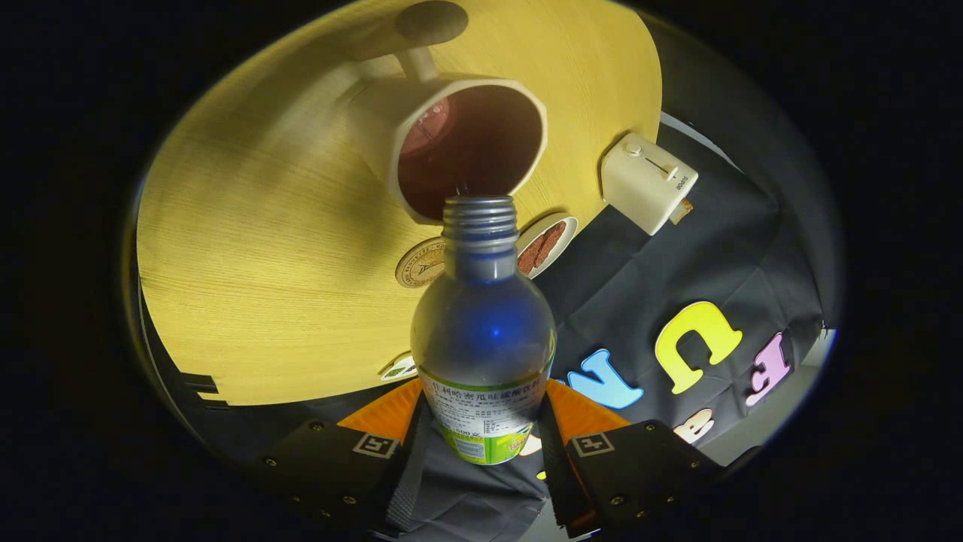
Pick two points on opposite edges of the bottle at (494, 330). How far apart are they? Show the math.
Real span ≈ 5.7 cm
Opposite edges: (411, 330), (554, 330)
Span in the image = 554 − 411 = 143 px
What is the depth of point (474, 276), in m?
0.087
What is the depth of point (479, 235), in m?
0.081
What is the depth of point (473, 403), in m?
0.090
